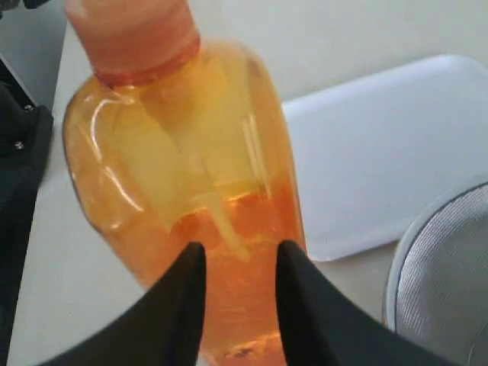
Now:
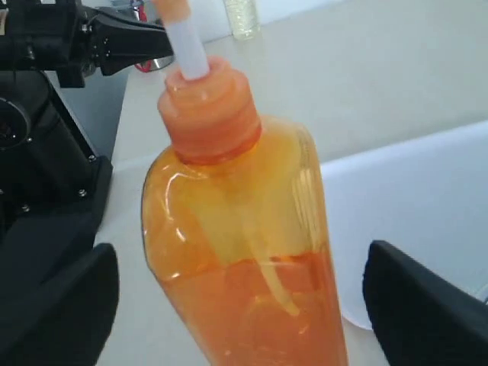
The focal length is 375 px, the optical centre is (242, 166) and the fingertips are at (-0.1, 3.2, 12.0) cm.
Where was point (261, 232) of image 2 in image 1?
[205, 166]
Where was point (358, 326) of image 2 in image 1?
[322, 261]
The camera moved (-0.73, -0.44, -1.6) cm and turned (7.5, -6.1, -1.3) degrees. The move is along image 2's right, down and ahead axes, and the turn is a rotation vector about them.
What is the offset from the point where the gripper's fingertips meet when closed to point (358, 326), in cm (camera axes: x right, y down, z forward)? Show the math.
Match in image 1: (322, 261)
Lens distortion: small
With the camera's turn undone = (322, 261) rotated by (-7.5, 6.1, 1.3) degrees = (367, 322)
Shift in x = 367 − 358 = 9 px, too small to triangulate
Depth by eye ≈ 28.8 cm
Right of the camera = (x − centre x) × depth / focal length = (358 − 242) × 28.8 / 375 = 8.9 cm
Down from the camera = (y − centre y) × depth / focal length = (326 − 166) × 28.8 / 375 = 12.3 cm
From the fingertips = (right, down, depth) − fingertips = (8.9, 12.3, 28.8) − (-0.1, 3.2, 12.0) = (9.0, 9.1, 16.8) cm
Between the fingers? no
